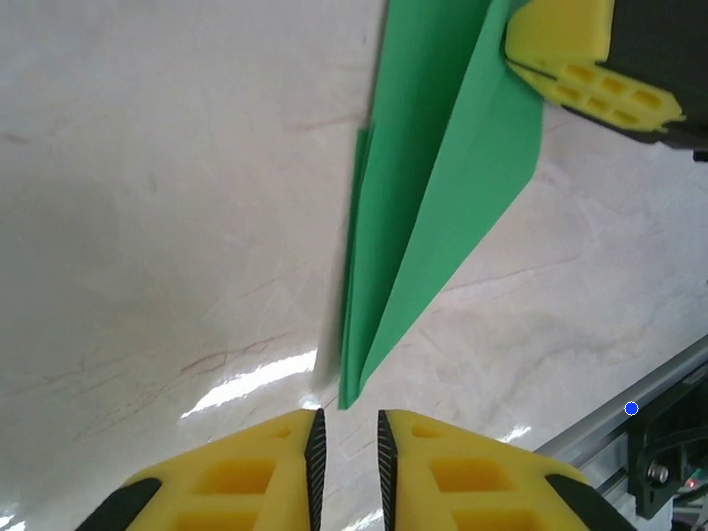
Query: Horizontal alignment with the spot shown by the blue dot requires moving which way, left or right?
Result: right
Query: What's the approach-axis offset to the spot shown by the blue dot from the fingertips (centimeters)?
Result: about 14.0 cm
